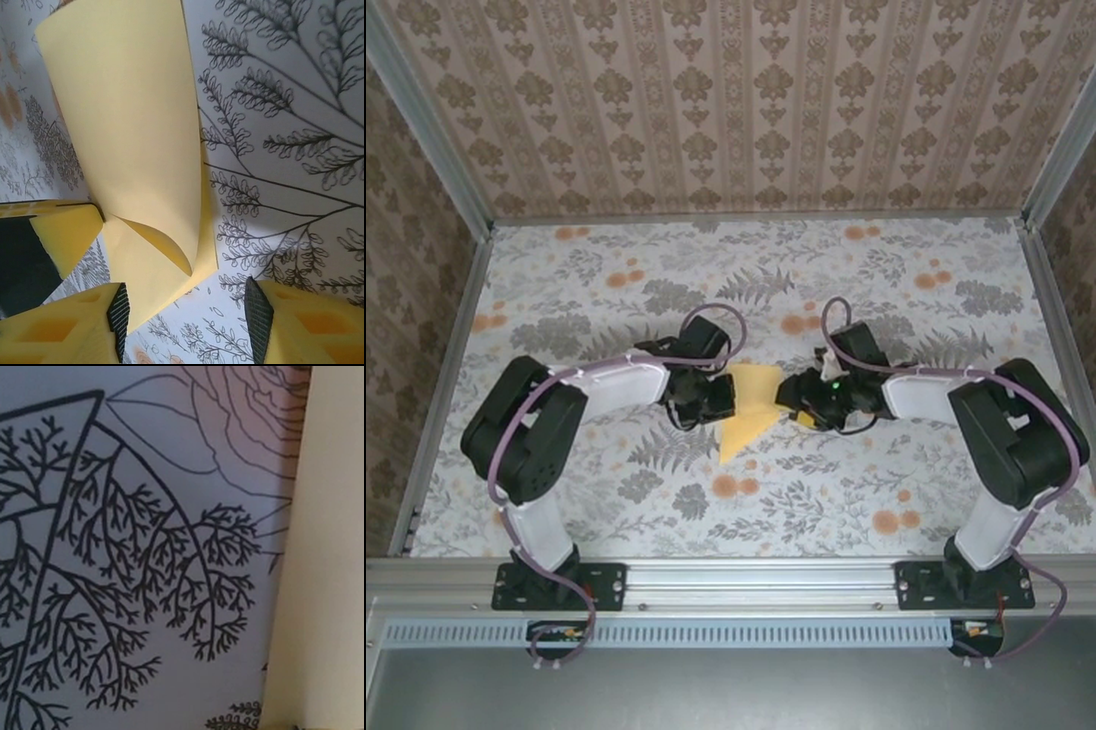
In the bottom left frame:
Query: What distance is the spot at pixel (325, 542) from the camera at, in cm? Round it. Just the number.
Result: 8
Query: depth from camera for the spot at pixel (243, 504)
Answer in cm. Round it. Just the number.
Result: 8
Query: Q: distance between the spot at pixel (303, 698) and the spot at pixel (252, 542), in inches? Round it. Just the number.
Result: 1
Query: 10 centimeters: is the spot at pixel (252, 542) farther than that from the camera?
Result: no
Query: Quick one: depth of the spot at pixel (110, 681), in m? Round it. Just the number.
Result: 0.08
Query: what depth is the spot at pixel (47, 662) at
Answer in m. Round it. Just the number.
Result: 0.08
